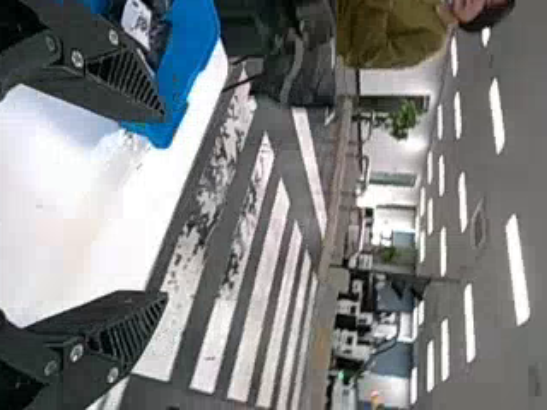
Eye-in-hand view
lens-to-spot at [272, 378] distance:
13 feet
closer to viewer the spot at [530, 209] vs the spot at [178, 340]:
The spot at [178, 340]
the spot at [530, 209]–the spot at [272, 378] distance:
11 feet
